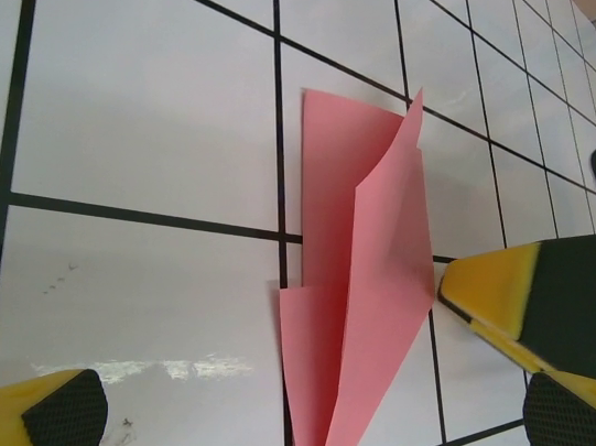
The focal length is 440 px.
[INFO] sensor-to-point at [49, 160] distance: 0.137 m
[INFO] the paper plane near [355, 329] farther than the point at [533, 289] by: 0.052 m
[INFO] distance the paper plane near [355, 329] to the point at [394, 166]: 0.091 m
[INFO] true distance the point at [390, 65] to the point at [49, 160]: 0.205 m
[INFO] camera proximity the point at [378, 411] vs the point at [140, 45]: the point at [140, 45]
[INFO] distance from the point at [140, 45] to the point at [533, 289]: 0.168 m
